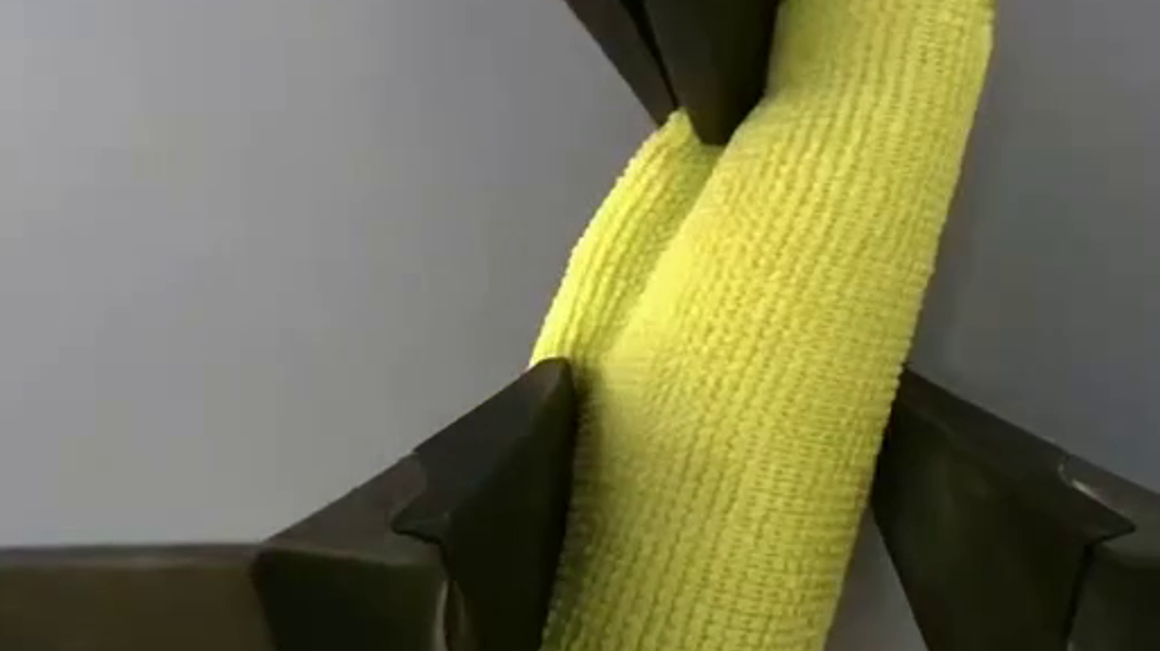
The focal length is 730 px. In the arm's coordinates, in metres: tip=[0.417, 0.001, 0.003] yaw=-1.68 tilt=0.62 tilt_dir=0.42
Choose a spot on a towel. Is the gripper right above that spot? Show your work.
Towel: at (785, 288)
Spot straight below the gripper: (711, 399)
Offset right in the picture ≈ 0.016 m
Offset up in the picture ≈ 0.013 m
Picture right, in the arm's axes = (cos(yaw), sin(yaw)) = (cos(-1.68), sin(-1.68)) = (-0.109, -0.994)
Picture up, in the arm's axes = (-sin(yaw), cos(yaw)) = (0.994, -0.109)
Move = offset right × picture right + offset up × picture up = 0.016 × (-0.109, -0.994) + 0.013 × (0.994, -0.109) = (0.011, -0.017) m
Target = tip + move = (0.417, 0.001) + (0.011, -0.017) = (0.428, -0.016) m
Distance to move = √(0.011² + (-0.017)²) = 0.02025 m
Lined up (within 0.02 m)? 0.02025 ≥ 0.02, so no
